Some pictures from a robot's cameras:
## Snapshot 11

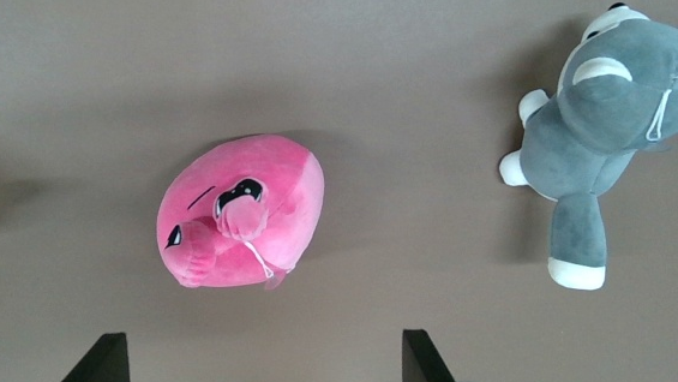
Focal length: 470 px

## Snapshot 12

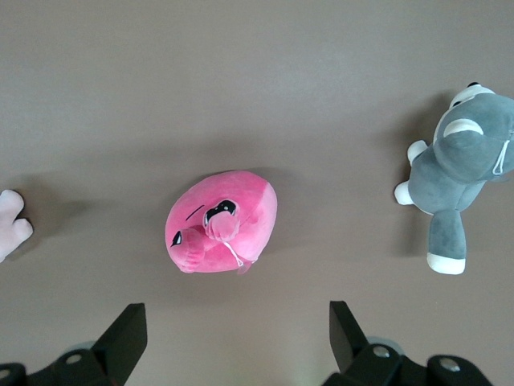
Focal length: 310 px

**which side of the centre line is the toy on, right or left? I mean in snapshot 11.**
Right.

